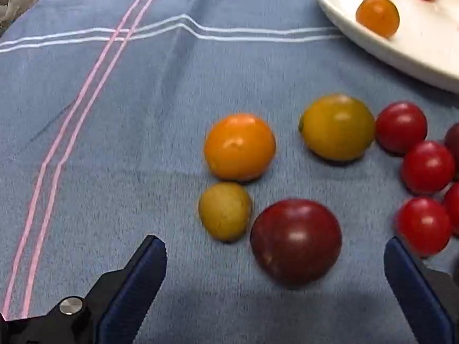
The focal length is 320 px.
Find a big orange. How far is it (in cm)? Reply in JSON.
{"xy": [239, 148], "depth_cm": 15.5}
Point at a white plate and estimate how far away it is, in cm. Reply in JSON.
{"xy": [432, 48], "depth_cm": 25.6}
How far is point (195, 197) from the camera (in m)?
0.165
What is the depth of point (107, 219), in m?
0.154
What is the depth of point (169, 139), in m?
0.185
